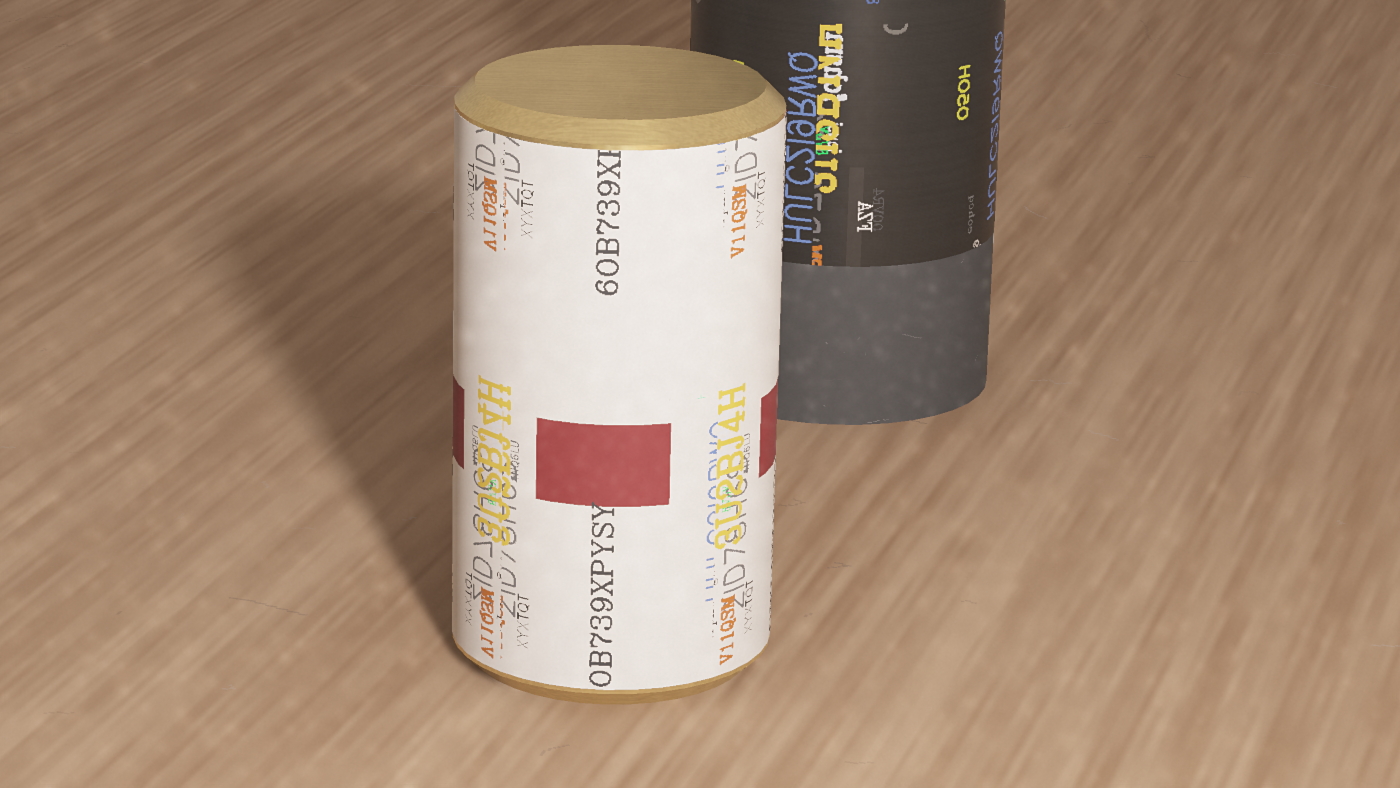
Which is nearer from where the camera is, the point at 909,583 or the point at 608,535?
the point at 608,535

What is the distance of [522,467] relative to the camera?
0.806m

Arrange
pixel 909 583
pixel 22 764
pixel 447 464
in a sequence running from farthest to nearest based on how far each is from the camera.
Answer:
pixel 447 464 > pixel 909 583 > pixel 22 764

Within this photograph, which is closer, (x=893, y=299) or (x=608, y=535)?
(x=608, y=535)

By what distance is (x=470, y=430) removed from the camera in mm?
816

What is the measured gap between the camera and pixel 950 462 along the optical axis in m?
0.961

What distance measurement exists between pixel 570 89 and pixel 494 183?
2.6cm

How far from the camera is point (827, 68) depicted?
956 millimetres

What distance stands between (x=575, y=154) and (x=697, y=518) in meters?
0.080

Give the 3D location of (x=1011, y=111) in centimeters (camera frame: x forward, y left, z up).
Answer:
(126.2, -9.6, 8.7)

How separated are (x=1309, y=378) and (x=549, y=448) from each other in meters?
0.289

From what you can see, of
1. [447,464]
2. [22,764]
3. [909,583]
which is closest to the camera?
[22,764]

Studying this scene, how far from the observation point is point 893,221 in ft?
3.180

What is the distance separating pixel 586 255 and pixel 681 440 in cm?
4.3

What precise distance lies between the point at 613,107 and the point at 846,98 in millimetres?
176

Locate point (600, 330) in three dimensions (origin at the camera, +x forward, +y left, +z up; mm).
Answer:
(792, 19, 12)

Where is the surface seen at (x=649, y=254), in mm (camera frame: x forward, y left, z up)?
(787, 10, 27)

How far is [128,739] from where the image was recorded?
800 millimetres

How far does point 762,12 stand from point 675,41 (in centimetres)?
37.9

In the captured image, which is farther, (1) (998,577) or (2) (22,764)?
(1) (998,577)

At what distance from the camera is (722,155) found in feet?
2.582

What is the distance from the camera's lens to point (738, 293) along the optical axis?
31.50 inches

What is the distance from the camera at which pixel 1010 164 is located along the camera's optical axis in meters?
1.205
